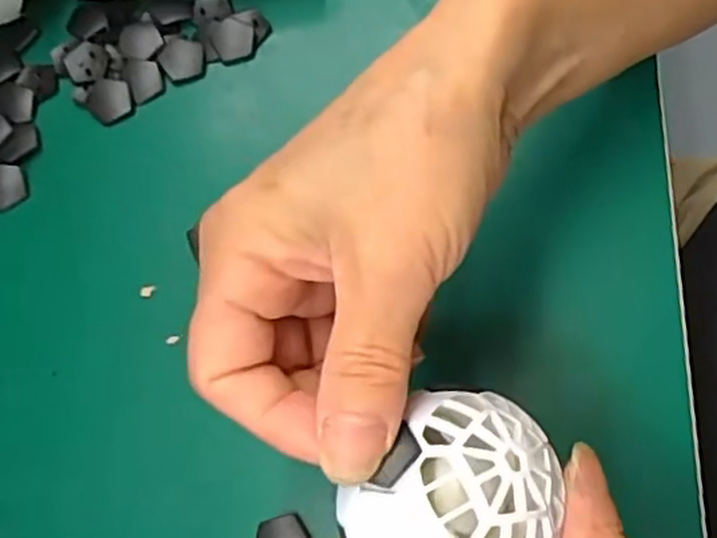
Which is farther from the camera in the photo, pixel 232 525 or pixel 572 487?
pixel 232 525

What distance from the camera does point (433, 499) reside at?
0.186 metres

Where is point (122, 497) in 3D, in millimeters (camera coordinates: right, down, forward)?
(-83, 82, 285)

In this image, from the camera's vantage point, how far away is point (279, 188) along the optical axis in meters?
0.187

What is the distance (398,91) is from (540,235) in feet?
0.359

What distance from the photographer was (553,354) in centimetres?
26.5

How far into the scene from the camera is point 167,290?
0.303 m

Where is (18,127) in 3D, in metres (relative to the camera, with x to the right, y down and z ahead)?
(-0.138, -0.059, 0.334)

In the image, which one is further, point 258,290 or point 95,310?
point 95,310

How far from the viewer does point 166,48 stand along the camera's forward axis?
1.097ft

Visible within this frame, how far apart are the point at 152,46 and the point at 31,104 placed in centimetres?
5.6

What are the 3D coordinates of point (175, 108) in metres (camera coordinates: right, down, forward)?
(-0.075, -0.067, 0.329)

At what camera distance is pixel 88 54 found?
0.339m

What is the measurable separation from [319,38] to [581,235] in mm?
145

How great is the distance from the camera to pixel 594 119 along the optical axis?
0.863 ft

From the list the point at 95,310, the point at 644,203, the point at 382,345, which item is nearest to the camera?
the point at 382,345

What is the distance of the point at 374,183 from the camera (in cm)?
17.9

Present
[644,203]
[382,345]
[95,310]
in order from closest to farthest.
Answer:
1. [382,345]
2. [644,203]
3. [95,310]

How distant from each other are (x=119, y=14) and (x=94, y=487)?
0.200 metres

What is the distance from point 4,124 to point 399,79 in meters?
0.213

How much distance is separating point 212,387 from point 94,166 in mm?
160

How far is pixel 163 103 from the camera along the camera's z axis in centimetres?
33.0

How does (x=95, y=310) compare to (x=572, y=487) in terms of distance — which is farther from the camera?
(x=95, y=310)
